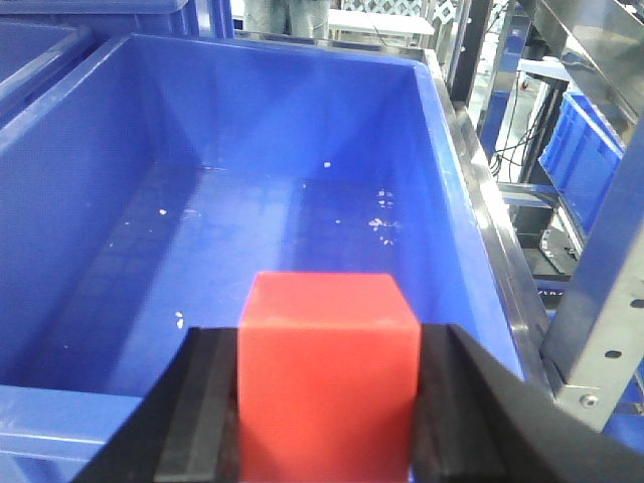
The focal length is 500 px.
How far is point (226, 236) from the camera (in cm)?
56.4
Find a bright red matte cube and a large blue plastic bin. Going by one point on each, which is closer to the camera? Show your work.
Bright red matte cube: at (329, 341), depth: about 9.0 cm
Large blue plastic bin: at (585, 151), depth: about 95.3 cm
Depths: 9.0 < 95.3
Answer: bright red matte cube
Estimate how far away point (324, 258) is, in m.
0.55
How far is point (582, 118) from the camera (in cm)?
97.0
